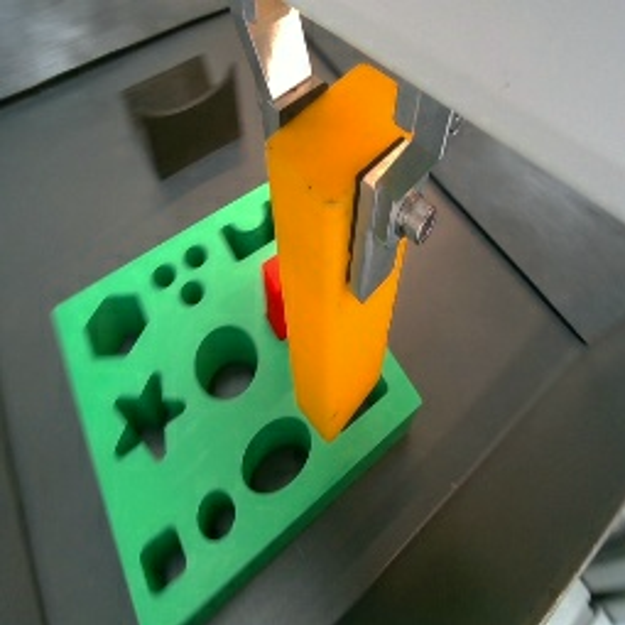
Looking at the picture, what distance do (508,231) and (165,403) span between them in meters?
0.38

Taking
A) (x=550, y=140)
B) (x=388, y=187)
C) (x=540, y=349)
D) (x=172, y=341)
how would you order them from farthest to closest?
(x=540, y=349) → (x=172, y=341) → (x=388, y=187) → (x=550, y=140)

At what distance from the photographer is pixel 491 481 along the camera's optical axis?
29.6cm

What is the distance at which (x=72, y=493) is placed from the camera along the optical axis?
0.32 metres

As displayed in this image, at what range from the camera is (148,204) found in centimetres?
45.5

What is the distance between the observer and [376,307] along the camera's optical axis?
176mm

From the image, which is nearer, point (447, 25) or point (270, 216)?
point (447, 25)

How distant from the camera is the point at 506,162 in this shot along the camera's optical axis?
43.5 centimetres

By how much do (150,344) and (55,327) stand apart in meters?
0.14

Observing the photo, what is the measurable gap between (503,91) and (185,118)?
443 mm

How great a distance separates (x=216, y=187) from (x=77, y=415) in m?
0.24

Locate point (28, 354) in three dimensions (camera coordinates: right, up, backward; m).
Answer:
(-0.279, -0.031, -0.368)

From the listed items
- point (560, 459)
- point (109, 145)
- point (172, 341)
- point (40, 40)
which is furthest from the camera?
point (40, 40)

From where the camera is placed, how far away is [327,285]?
138mm

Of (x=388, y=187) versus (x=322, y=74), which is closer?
(x=388, y=187)

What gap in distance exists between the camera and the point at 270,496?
0.27 meters

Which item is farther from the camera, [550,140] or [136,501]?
[136,501]

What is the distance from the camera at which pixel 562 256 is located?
0.40m

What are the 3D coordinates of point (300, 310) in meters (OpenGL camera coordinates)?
(-0.005, 0.001, -0.162)

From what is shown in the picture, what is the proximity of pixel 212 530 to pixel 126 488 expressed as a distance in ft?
0.23

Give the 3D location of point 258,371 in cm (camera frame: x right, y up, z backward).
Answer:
(-4.4, -3.6, -31.4)

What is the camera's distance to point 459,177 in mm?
461

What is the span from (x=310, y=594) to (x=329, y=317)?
0.21m
